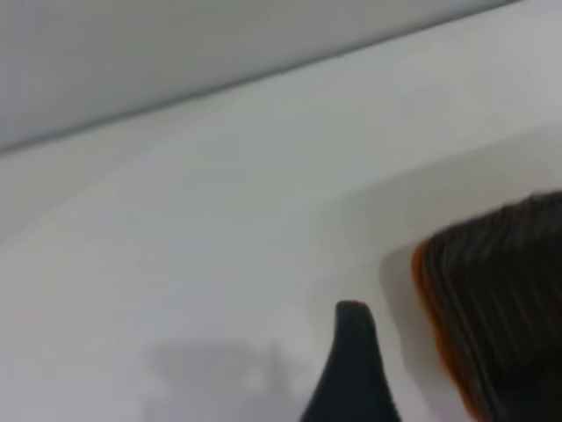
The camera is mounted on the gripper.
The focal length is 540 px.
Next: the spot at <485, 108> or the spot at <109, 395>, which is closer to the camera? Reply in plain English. I'd say the spot at <109, 395>.
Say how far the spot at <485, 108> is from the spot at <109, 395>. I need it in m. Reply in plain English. Looks like 0.554 m.
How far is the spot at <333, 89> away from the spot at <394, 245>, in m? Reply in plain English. About 0.213 m apart.
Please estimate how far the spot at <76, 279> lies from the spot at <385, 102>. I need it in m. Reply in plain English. About 0.422 m, straight-line.
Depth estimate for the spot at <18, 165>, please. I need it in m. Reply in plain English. 0.629 m.
